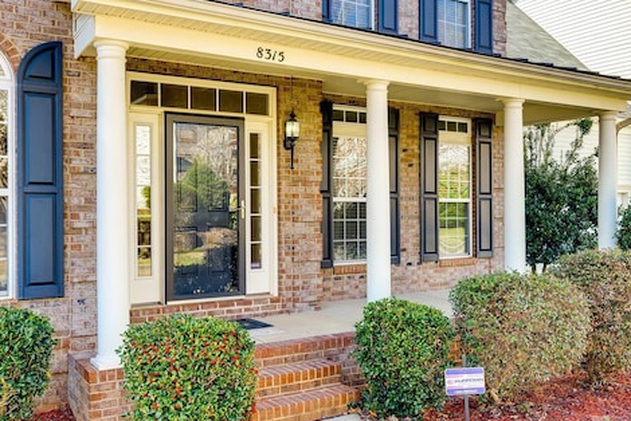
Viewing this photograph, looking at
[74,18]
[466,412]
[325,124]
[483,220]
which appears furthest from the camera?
[483,220]

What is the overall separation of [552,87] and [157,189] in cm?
524

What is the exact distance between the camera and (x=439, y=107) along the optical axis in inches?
359

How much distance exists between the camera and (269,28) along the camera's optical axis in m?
5.33

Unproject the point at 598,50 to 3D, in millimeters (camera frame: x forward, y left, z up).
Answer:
(16561, -7782, 4424)

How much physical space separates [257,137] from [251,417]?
3351 mm

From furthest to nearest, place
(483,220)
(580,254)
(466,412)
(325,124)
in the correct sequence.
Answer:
(483,220)
(325,124)
(580,254)
(466,412)

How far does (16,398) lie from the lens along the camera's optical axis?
4.18 m

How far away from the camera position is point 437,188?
9.01m

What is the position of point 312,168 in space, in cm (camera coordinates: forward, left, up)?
(715, 4, 51)

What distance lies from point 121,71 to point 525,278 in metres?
3.94

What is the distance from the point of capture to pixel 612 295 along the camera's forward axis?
18.9 ft

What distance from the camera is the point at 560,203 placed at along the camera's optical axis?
1101cm

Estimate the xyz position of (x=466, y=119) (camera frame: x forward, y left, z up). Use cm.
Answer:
(946, -239, 143)

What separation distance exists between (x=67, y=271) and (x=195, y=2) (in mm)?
2643

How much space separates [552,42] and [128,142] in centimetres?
1279

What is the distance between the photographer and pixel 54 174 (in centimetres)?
527

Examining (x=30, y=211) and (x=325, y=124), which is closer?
(x=30, y=211)

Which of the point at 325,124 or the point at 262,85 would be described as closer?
the point at 262,85

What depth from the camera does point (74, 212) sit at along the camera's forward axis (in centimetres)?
538

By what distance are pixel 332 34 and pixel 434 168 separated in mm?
3792

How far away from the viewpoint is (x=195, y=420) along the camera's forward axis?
12.4ft

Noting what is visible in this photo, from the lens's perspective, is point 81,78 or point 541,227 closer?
point 81,78
